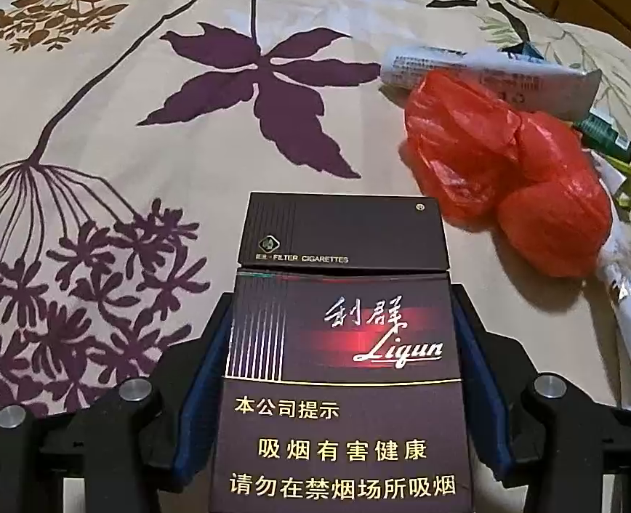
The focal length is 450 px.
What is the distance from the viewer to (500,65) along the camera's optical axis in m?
0.17

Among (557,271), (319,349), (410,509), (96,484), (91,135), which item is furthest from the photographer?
(91,135)

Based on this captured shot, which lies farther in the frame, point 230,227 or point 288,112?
point 288,112

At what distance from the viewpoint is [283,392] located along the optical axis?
3.72 inches

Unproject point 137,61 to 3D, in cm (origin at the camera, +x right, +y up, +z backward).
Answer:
(-9.9, 10.2, -21.2)

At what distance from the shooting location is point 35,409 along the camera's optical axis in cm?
11.2

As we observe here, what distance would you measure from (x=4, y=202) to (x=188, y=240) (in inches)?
3.33

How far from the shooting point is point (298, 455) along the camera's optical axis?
0.283 ft

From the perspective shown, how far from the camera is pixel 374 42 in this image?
0.24m

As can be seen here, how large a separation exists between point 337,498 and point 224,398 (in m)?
0.03

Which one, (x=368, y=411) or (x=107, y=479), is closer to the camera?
(x=107, y=479)

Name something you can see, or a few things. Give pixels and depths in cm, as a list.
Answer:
- dark maroon cigarette pack [342,357]: 9.9 cm
- red plastic bag [509,168]: 14.7 cm

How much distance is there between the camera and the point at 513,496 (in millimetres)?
110

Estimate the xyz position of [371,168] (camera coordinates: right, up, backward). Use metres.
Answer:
(0.023, 0.036, -0.179)

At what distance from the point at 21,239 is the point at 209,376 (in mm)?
107

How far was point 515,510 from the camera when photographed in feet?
0.35

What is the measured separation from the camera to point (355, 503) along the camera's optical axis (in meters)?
0.08
